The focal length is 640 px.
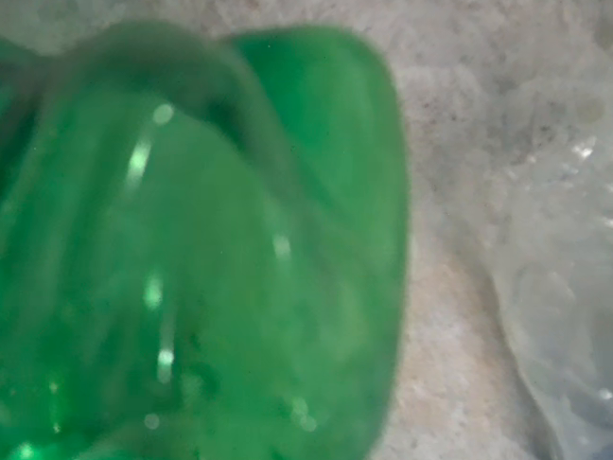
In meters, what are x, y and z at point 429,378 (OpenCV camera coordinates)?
(0.021, 0.027, 0.144)

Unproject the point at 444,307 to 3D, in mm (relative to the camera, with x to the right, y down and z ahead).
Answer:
(24, 14, 142)

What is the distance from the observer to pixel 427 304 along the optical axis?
140 mm

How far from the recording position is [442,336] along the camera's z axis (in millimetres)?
143

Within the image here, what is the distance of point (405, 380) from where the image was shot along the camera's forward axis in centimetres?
14.1

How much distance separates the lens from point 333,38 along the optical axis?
0.116 m

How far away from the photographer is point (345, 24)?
11.7cm

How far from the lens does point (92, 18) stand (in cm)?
9.4

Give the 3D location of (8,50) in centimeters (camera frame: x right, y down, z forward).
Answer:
(-4.4, -2.5, 8.8)

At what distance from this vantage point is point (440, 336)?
14.3 centimetres

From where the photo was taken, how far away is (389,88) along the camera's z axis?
0.124 metres

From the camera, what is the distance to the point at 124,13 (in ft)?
0.317

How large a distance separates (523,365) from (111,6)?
0.108 meters
